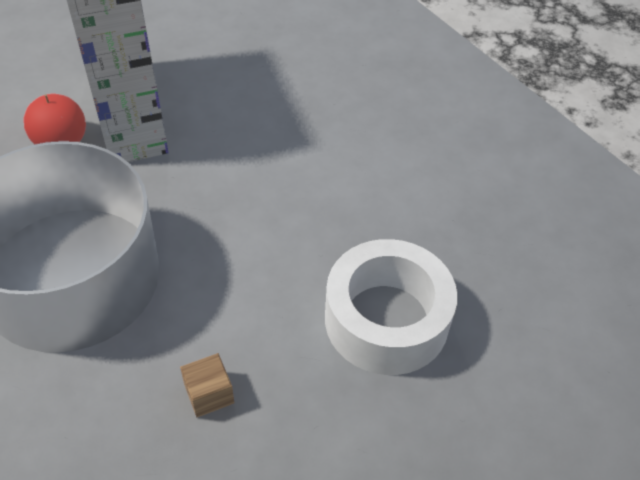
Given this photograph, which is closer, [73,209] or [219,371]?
[219,371]

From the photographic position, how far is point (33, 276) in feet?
2.36

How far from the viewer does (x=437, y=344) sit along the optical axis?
0.66 meters

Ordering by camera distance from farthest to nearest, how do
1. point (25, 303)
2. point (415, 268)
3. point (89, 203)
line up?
point (89, 203) → point (415, 268) → point (25, 303)

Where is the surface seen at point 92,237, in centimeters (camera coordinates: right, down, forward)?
(-22.4, -0.2, 75.0)

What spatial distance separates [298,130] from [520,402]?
1.262ft

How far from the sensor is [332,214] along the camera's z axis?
782 mm

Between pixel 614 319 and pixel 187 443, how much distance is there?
40.4cm

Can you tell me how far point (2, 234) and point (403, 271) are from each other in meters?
0.39

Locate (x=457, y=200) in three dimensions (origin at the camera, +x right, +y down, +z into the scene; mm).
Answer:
(144, -41, 799)

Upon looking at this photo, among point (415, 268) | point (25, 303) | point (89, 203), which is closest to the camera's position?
point (25, 303)

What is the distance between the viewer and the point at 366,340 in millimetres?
635

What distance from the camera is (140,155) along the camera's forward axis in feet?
2.68

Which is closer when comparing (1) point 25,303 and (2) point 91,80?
(1) point 25,303

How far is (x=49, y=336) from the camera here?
25.67 inches

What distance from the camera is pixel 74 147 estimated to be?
0.70 meters

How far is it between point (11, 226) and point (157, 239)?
0.14 metres

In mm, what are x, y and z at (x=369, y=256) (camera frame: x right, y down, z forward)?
(45, 15, 690)

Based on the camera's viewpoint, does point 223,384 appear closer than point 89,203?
Yes

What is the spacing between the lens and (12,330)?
2.144 feet

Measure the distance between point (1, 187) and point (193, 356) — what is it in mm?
239

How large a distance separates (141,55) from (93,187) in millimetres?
136

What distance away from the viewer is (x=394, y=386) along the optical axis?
663 mm
